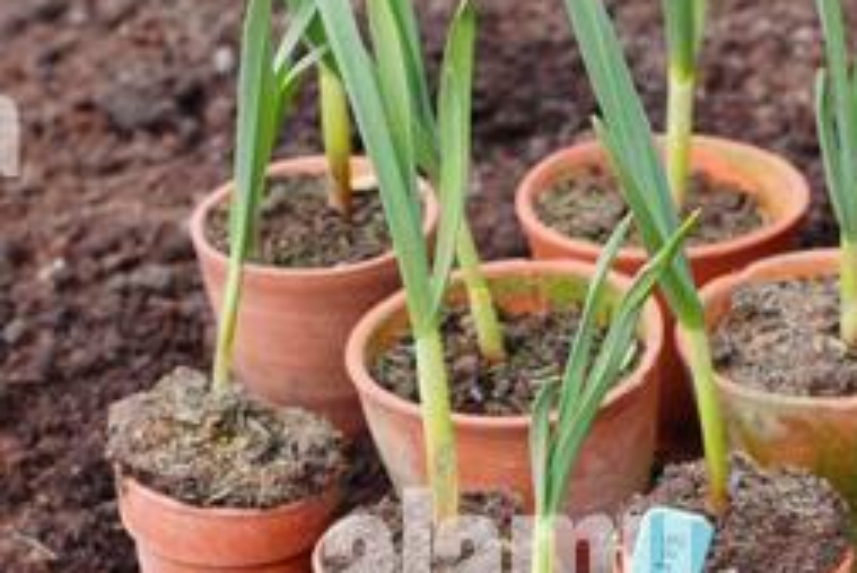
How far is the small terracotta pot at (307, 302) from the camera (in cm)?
276.2
